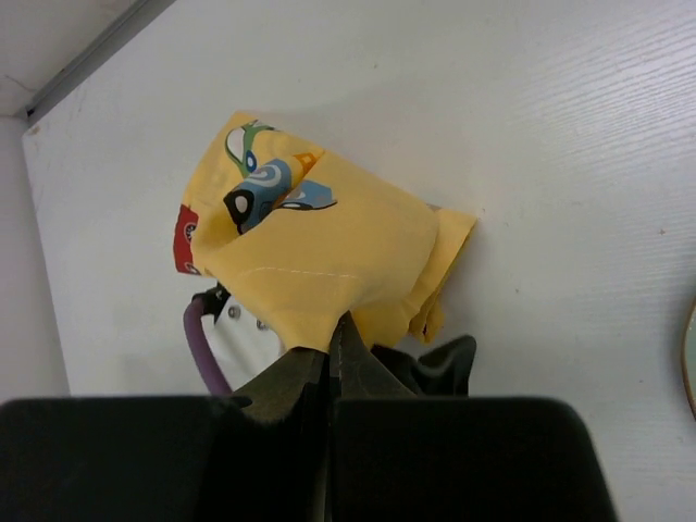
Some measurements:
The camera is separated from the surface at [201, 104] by 17.1in.
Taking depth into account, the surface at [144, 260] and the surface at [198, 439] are 21.4in apart.
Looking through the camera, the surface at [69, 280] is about 25.2in away.
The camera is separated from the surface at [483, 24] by 10.9in.
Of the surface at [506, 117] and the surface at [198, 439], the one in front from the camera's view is the surface at [198, 439].
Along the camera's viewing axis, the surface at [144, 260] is 20.4in out.
